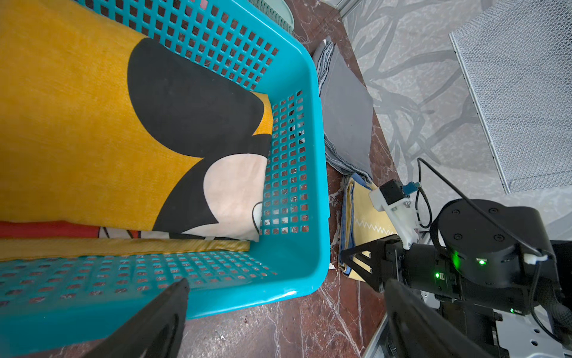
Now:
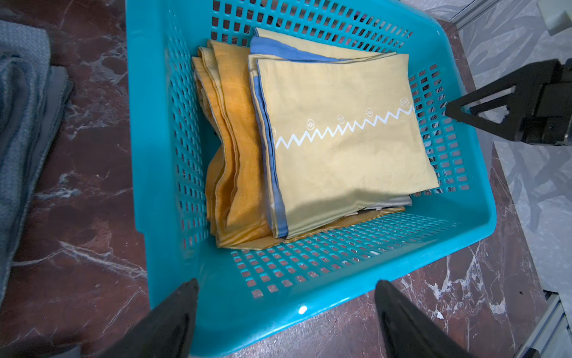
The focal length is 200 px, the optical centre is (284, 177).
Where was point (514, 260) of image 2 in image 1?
hidden
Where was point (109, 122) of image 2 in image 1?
out of view
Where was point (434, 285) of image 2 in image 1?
hidden
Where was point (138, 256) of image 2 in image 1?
out of view
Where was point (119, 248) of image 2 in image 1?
out of view
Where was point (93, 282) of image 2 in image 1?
out of view
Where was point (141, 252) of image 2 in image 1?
out of view
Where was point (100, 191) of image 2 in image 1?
out of view
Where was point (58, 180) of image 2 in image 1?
out of view
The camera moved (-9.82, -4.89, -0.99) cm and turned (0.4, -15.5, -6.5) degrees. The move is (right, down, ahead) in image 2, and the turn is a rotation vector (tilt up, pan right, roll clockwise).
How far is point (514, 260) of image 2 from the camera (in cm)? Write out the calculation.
Same point in image 1: hidden, so can't triangulate
Estimated depth ≈ 45.6 cm
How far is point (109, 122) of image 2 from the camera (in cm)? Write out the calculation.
Same point in image 1: out of view, so can't triangulate
Estimated depth ≈ 18.4 cm
